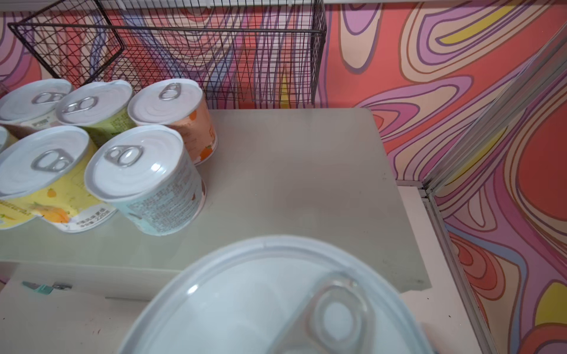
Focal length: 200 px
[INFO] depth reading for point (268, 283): 10.5 centimeters
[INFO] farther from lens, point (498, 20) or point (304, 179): point (498, 20)
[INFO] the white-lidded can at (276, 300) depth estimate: 7.8 centimeters
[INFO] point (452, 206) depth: 56.4 centimeters
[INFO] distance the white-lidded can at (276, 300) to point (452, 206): 70.6 centimeters
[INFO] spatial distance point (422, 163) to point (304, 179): 55.7 centimeters
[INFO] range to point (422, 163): 58.9 centimeters
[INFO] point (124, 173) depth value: 15.6 centimeters
